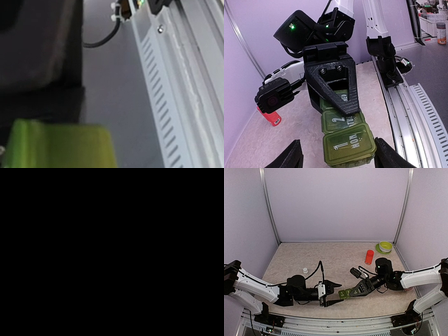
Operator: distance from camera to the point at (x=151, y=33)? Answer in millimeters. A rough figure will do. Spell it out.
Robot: Four hundred eighty-one millimetres.
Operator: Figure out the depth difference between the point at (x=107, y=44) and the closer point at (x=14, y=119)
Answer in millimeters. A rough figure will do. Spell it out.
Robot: Four hundred forty-four millimetres.
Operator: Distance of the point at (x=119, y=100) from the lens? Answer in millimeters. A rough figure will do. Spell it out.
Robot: Five hundred twenty-three millimetres.
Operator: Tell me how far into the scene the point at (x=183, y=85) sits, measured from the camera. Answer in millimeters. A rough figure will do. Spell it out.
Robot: Three hundred ninety-seven millimetres.
